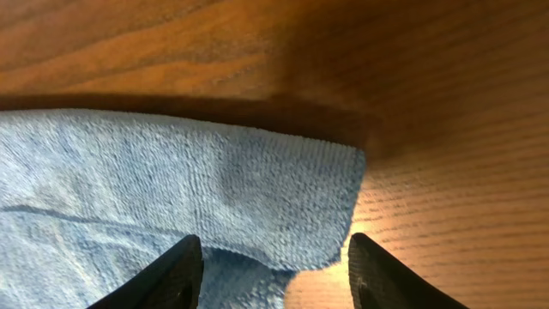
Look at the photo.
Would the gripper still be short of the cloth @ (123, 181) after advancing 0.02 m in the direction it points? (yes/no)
yes
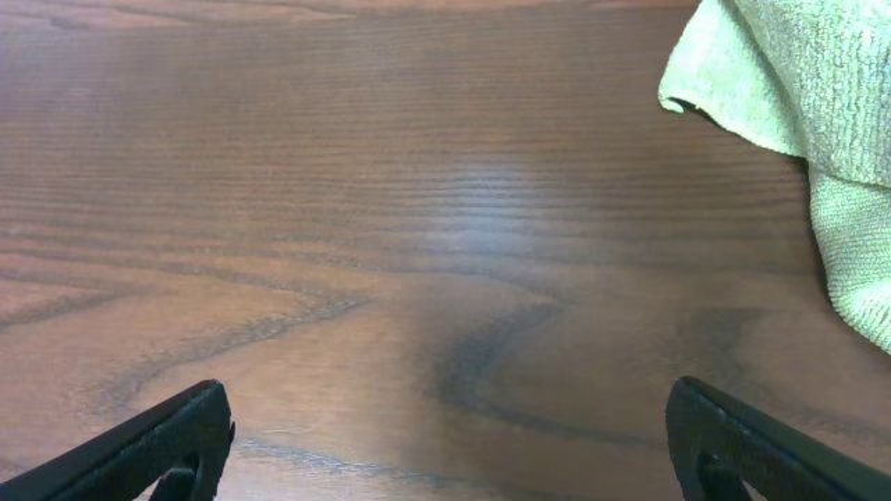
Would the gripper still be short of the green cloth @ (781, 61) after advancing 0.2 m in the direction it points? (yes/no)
no
